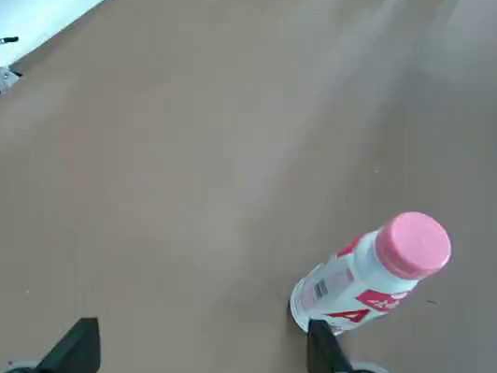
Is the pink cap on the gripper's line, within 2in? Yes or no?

No

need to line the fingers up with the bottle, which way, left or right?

Right

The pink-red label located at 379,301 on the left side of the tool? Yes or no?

No

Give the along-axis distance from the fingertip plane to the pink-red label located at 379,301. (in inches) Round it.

~4in

